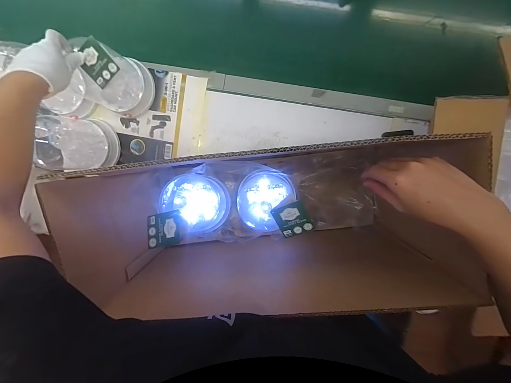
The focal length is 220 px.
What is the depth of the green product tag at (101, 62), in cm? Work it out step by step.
Edges: (81, 45), (112, 78)
Actual size ≈ 8.8 cm
Size in pixels = √((112 - 81)² + (78 - 45)²) = 45 px
Depth = focal length × actual size / size in pixels = 220 × 8.8 / 45 = 43.0 cm
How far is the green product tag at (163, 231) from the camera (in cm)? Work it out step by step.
Edges: (163, 212), (163, 246)
Actual size ≈ 6.5 cm
Size in pixels = 246 - 212 = 34 px
Depth = focal length × actual size / size in pixels = 220 × 6.5 / 34 = 42.1 cm
